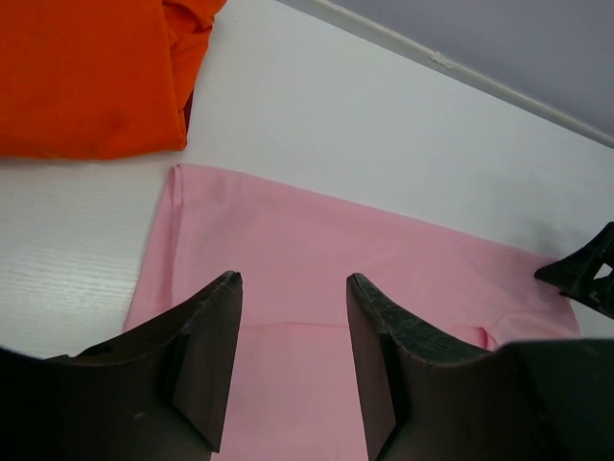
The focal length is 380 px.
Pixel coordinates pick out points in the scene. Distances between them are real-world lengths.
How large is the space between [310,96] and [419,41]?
21.8 centimetres

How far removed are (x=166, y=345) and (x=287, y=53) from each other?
0.421 metres

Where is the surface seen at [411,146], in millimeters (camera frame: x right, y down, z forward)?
(130, -115, 480)

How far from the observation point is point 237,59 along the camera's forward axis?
398 mm

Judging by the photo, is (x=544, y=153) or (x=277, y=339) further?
(x=544, y=153)

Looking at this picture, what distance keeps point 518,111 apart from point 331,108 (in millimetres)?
353

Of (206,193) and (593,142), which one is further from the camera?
(593,142)

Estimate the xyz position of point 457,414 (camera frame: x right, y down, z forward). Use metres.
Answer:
(0.020, 0.024, 0.049)

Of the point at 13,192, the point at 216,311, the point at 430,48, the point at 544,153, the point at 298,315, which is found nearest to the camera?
the point at 216,311

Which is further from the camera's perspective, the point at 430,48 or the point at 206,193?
the point at 430,48

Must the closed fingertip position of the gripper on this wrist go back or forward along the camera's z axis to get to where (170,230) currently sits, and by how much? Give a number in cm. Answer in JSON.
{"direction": "forward", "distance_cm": 18.4}

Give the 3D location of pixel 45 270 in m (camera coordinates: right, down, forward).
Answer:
(-0.205, 0.027, 0.289)

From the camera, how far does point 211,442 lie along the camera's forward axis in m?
0.104

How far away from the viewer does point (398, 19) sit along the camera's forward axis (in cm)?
49.5

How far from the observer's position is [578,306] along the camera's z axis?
1.843 feet

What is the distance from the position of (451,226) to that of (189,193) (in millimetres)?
324

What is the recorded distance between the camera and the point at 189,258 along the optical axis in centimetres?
33.6

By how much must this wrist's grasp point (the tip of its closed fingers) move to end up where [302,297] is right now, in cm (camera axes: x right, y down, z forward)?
(-0.1, 4.5, 22.4)

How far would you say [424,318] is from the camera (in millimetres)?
431

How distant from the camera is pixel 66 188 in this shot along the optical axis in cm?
30.6

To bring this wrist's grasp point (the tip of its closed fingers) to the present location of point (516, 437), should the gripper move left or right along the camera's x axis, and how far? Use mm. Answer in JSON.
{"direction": "right", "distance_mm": 26}

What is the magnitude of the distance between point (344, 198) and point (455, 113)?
0.787ft

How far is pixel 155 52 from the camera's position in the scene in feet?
0.999

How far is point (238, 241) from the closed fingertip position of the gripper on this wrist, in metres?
0.219

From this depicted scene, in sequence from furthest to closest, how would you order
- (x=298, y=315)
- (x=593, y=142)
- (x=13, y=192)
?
(x=593, y=142) → (x=298, y=315) → (x=13, y=192)

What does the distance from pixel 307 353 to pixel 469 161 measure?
1.152 feet

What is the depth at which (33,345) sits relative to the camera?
0.277 m
